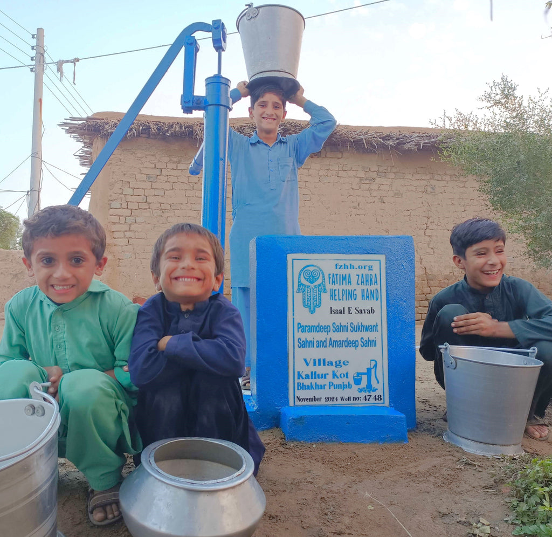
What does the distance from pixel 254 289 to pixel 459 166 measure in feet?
21.8

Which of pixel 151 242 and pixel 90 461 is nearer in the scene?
pixel 90 461

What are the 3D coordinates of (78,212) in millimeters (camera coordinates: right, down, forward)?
(-735, -210, 1685)

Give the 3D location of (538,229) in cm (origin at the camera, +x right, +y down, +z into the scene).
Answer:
(352, -53, 607)

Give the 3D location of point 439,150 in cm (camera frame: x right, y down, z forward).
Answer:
(284, -206, 788)

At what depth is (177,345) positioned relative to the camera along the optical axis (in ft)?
4.79

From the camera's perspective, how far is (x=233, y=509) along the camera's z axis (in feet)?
3.63

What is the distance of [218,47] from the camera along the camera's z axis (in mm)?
2865

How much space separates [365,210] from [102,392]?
693cm

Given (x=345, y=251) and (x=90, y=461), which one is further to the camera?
(x=345, y=251)

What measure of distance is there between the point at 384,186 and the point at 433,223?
44.4 inches

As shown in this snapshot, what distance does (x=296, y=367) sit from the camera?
2.35 meters

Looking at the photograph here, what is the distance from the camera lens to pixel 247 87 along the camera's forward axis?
3.18 m

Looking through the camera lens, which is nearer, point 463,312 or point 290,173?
point 463,312

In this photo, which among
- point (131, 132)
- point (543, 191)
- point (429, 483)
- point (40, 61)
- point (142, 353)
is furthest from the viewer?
point (40, 61)

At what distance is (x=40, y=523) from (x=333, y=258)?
1748mm

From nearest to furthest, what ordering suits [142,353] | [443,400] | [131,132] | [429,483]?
[142,353]
[429,483]
[443,400]
[131,132]

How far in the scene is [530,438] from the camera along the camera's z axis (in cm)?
230

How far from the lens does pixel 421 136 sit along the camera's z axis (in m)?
7.64

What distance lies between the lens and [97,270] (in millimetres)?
1755

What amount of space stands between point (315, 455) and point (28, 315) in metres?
1.34

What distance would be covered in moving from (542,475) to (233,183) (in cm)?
251

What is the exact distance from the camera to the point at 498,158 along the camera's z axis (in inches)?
250
